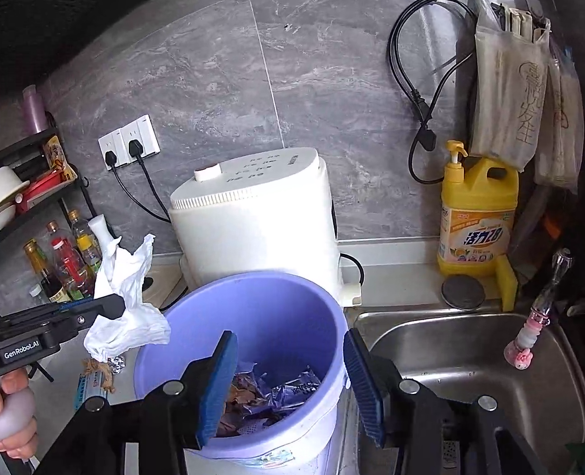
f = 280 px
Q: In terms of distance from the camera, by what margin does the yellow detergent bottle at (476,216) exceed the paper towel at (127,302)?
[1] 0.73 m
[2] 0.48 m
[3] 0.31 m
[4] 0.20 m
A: 4
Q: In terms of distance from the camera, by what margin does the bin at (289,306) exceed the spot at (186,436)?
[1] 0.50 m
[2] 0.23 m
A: 2
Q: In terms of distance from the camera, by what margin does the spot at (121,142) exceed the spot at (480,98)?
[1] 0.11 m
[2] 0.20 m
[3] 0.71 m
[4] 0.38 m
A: 2
